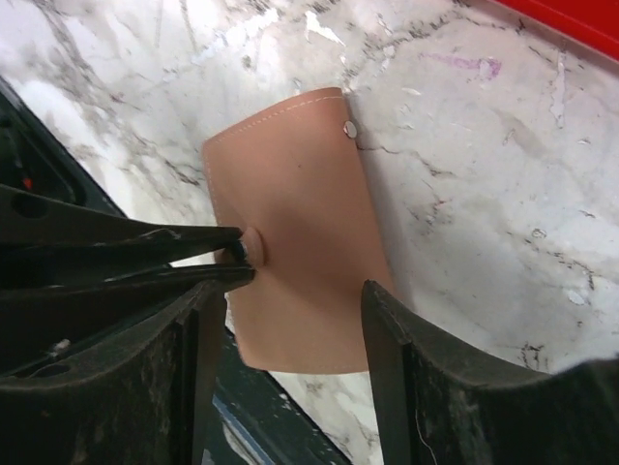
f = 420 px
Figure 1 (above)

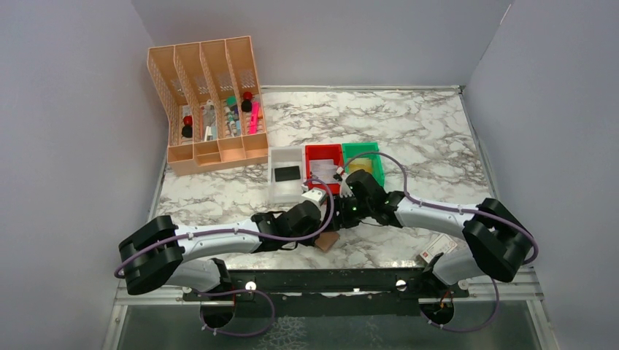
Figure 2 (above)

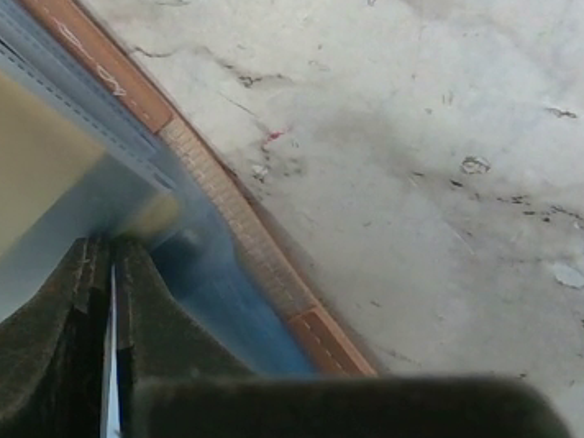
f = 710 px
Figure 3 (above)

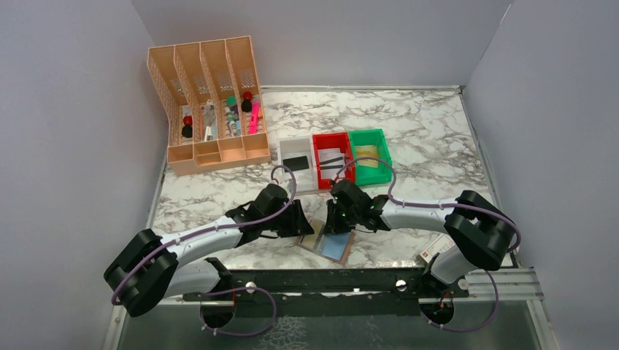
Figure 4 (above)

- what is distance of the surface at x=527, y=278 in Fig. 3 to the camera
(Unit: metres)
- Estimated at 0.128 m.
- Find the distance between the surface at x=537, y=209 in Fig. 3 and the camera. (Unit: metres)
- Around 0.122 m.
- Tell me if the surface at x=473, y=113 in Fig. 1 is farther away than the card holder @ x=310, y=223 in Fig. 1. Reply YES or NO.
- NO
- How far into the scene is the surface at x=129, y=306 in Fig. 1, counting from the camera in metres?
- Approximately 0.130 m.
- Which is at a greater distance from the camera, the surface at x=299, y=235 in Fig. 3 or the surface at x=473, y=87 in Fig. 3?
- The surface at x=299, y=235 in Fig. 3 is further away.
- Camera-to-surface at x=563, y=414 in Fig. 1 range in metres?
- That's 0.037 m.
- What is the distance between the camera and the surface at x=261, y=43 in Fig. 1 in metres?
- Its depth is about 0.178 m.
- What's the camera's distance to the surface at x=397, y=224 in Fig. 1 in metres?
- It's roughly 0.164 m from the lens.
